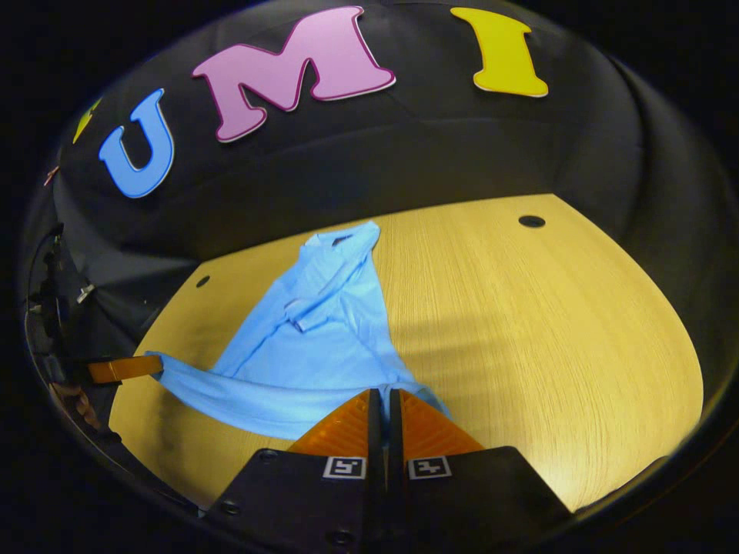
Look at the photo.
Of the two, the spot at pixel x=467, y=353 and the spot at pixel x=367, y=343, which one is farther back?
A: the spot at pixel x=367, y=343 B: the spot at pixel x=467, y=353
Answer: A
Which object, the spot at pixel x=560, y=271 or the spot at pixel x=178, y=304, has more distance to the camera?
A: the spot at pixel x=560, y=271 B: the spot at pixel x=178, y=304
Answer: B
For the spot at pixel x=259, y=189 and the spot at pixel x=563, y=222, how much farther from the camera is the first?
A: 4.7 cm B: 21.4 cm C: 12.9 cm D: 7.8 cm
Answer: C
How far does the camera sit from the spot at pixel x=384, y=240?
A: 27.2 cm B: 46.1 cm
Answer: B
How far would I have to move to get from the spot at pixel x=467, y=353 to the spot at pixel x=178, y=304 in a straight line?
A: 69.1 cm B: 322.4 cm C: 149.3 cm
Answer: A
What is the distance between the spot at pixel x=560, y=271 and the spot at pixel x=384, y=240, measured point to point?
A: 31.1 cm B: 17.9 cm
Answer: A
